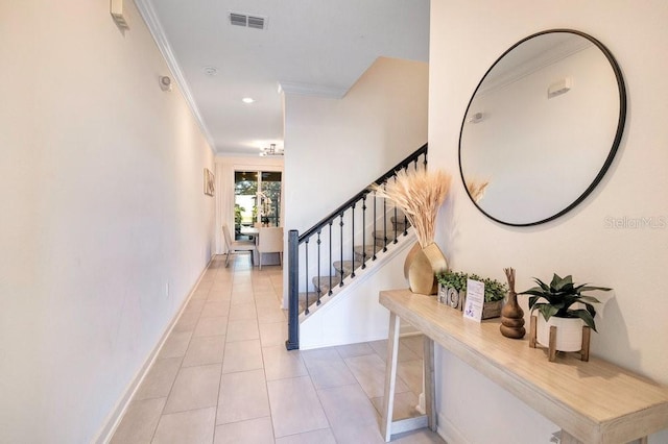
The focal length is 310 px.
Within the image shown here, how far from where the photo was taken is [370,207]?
4059mm

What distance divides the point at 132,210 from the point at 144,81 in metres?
0.99

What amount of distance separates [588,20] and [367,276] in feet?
7.57

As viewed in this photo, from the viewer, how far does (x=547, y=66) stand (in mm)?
1170

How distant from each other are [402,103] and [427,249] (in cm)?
304

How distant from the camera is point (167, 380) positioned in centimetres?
223

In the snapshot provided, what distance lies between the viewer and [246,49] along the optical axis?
2789 millimetres

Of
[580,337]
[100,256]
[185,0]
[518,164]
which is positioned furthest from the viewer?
[185,0]

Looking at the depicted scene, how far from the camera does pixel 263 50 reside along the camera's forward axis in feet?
9.22

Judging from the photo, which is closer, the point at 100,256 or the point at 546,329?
the point at 546,329

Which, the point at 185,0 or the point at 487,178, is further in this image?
the point at 185,0

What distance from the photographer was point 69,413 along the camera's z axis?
4.32ft

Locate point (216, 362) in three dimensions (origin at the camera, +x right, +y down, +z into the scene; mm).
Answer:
(-946, 1131, 2512)

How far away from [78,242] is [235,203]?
7293 millimetres

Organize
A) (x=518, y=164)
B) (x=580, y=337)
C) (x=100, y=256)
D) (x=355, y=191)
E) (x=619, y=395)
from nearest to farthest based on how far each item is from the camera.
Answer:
1. (x=619, y=395)
2. (x=580, y=337)
3. (x=518, y=164)
4. (x=100, y=256)
5. (x=355, y=191)

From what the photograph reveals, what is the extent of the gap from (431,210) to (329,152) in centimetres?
245

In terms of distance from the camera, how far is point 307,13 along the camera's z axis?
2256mm

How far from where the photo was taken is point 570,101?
43.2 inches

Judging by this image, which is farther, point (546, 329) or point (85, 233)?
point (85, 233)

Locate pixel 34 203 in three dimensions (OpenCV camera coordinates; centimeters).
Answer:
(-105, -6, 109)

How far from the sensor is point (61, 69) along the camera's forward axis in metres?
1.25

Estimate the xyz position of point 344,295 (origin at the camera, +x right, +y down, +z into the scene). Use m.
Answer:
(0.10, 0.68, 2.90)

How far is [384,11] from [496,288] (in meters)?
2.05
